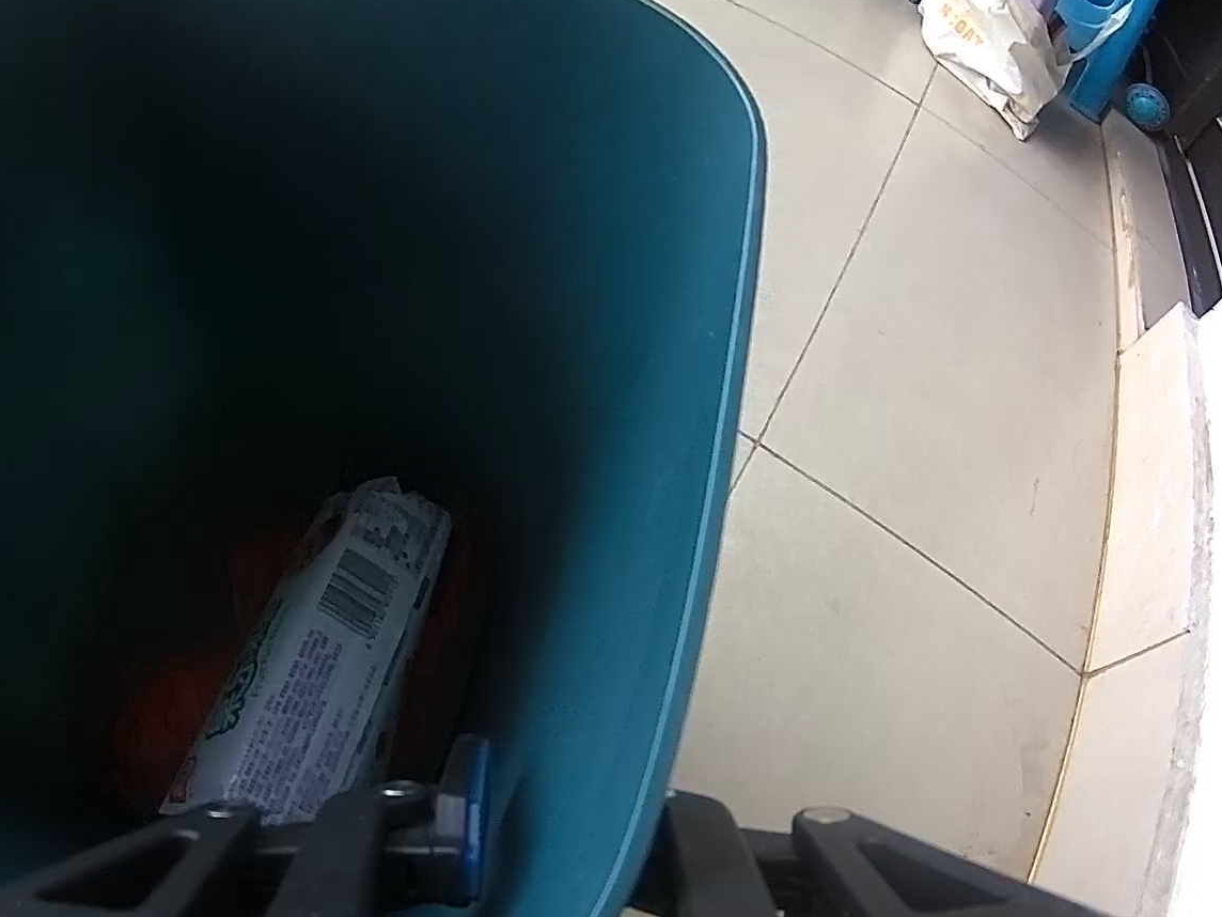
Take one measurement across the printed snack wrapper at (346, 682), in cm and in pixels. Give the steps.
Actual span ≈ 6.0 cm
Edges: (254, 633), (398, 710)
Apparent span = sqrt((398 - 254)^2 + (710 - 633)^2) = 163 px
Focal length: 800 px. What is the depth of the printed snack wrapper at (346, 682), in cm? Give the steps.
Depth = focal length * actual span / apparent span = 800 * 6.0 / 163 = 29.4 cm
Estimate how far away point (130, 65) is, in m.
0.172
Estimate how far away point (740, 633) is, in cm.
40.8
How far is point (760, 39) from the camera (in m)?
0.691
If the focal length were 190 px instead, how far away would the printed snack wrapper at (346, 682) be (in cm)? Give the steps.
Depth = focal length * actual span / apparent span = 190 * 6.0 / 163 = 7.0 cm
